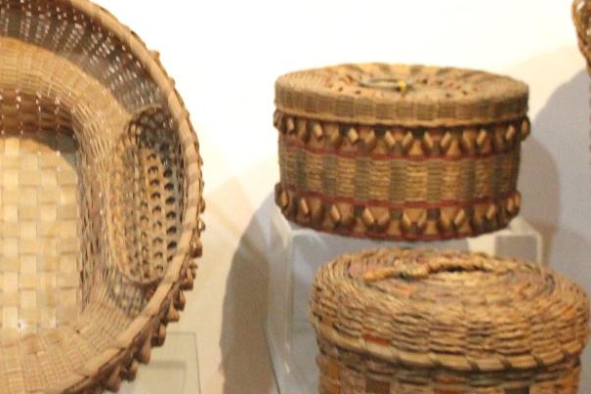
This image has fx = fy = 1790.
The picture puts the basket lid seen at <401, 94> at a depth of 106cm.
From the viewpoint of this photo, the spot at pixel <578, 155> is 122cm away.
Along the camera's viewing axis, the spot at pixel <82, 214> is 112cm out.
